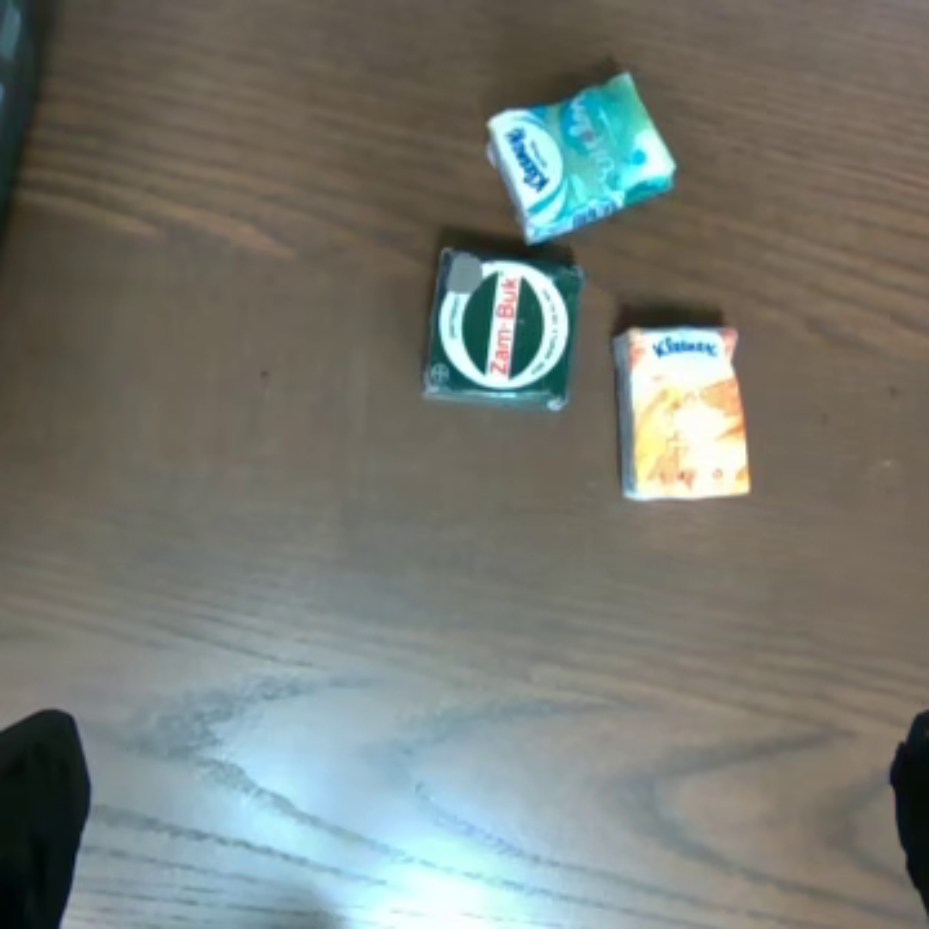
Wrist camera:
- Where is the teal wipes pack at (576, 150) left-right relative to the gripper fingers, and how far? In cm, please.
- Right by 3.9 cm
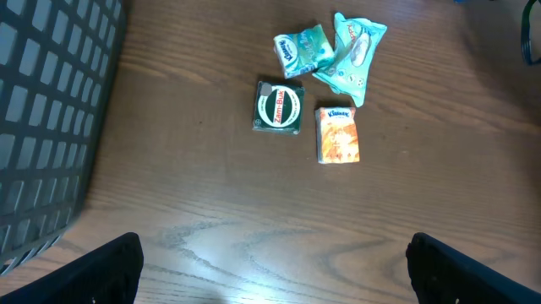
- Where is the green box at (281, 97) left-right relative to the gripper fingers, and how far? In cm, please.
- Right by 1.1 cm
